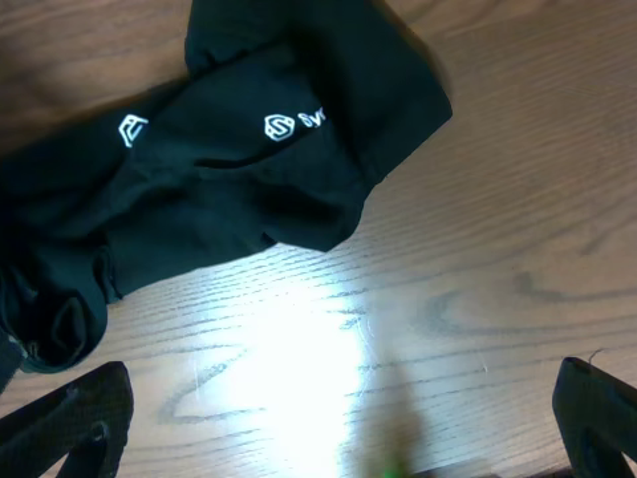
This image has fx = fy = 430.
[request] Looking at this photo, what's the depth of the spot at <272, 421> in m?
[reply] Estimated at 0.368 m.
[request] In terms of depth, which comes first from the camera: the spot at <316, 96> or the spot at <502, 392>?
[reply] I'd say the spot at <316, 96>.
[request] Note to self: check how much farther the spot at <145, 417> is from the camera than the spot at <580, 118>. (in m)
[reply] Estimated 0.077 m.
[request] camera to the spot at <516, 428> distance pls
(in m)
[reply] Roughly 0.365 m.
[request] Please estimate how far the spot at <580, 118> lies from the spot at <516, 428>. (in m)
[reply] approx 0.260 m
